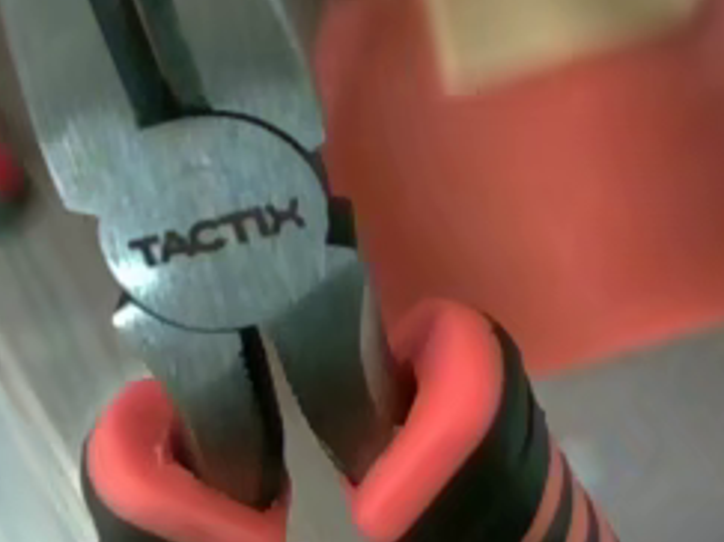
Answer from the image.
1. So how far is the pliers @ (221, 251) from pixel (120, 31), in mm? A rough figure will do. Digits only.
20
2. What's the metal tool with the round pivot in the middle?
It's a pair of pliers.
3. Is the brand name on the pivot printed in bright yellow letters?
No, the letters on the pivot are dark, not yellow.
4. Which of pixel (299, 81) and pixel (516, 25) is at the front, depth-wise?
pixel (299, 81)
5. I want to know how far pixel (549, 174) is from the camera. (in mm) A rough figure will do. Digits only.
154
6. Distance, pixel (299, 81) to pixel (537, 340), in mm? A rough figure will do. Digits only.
94
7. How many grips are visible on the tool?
Two grips.
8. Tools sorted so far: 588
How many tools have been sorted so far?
588 tools have been sorted so far.
